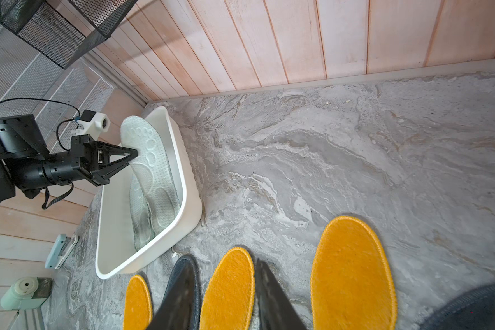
forward gap from fingertips along the approach axis to the pale translucent insole at 154,214 (millimetres) ... 263
horizontal and vertical TCP correction for the fuzzy orange insole at 352,285 (millimetres) ... right by 141, down by 119
the pale translucent insole at 154,214 left-right offset from the fingertips (millimetres) ... left by 162
fingertip-to-white storage box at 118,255 lateral offset (millimetres) ... left by 235
fingertips to the white storage box along approach axis (millimetres) ... 219
